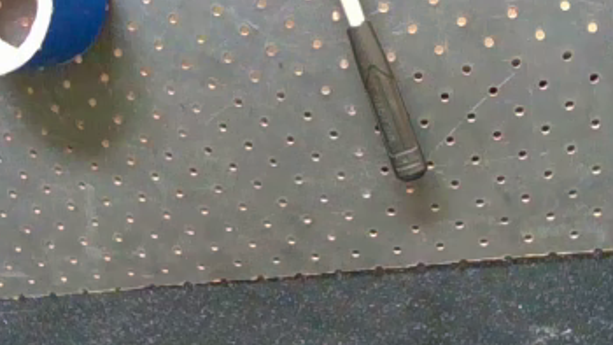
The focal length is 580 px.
How much farther from the viewer is the spot at pixel 133,91 than the spot at pixel 379,4 in centimetres?
4.9 cm

Need depth of the spot at pixel 254,126 from the camera. Measure in centimetres.
33.4 cm

Pick the farther one: the spot at pixel 324,39 or the spot at pixel 88,223.
the spot at pixel 88,223

If you stretched a string from the spot at pixel 181,70 straight to the spot at pixel 324,39, how long would it be in centimetres?
8.5 cm

Give me the range from the camera to the spot at pixel 291,128. Measure in centimetres.
33.0 cm

